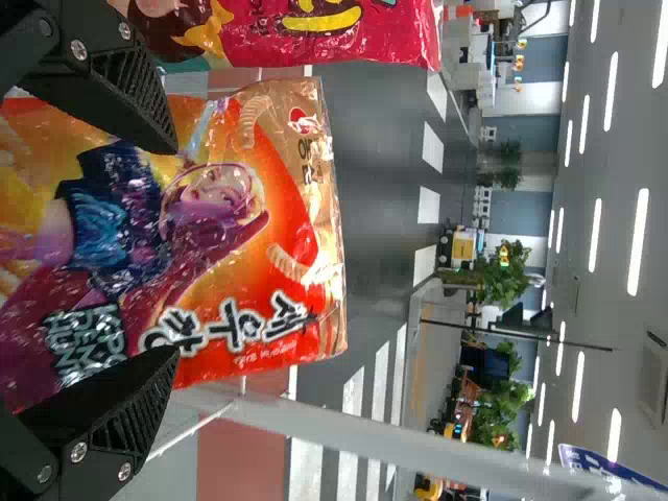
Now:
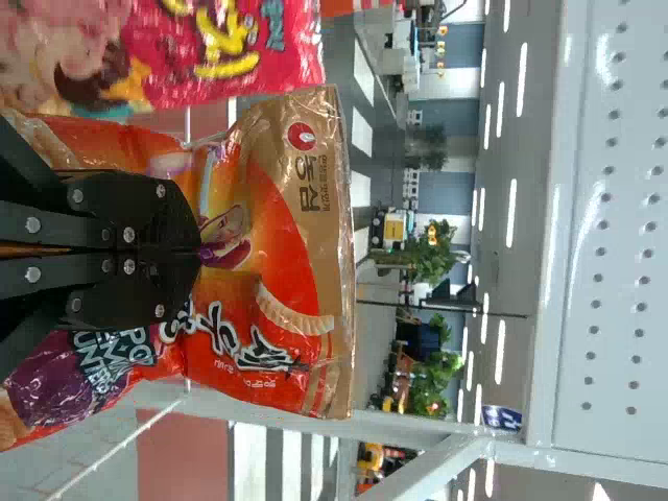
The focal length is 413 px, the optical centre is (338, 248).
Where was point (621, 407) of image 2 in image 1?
out of view
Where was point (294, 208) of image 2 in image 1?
moved
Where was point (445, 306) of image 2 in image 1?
[516, 331]
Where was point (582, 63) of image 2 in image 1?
out of view
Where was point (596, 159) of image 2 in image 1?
out of view
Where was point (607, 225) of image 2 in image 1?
out of view
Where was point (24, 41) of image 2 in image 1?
out of view
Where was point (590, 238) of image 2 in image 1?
out of view
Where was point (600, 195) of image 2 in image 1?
out of view
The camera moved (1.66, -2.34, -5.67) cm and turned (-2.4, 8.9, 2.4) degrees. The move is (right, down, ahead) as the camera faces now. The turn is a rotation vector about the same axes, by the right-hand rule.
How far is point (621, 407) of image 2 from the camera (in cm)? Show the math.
Match in image 1: out of view, so can't triangulate
Depth ≈ 24.4 cm
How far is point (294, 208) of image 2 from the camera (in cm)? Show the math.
Match in image 1: it moved, so can't triangulate
Depth ≈ 16.6 cm
